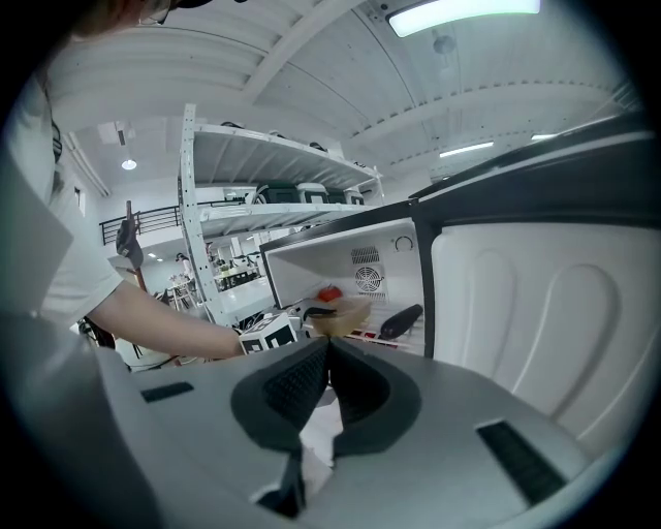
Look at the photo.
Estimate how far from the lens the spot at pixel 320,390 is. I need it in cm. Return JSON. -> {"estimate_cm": 8.3}
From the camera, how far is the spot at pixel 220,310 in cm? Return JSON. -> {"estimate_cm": 51.8}
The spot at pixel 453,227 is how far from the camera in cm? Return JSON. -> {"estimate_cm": 10.0}
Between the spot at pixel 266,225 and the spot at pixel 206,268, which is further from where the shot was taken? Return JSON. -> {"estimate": "spot at pixel 266,225"}
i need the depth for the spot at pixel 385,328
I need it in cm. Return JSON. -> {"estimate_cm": 30.2}
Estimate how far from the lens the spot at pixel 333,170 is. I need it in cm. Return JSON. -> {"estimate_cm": 137.1}
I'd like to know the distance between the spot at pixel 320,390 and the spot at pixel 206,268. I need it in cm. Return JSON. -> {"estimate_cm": 61.8}
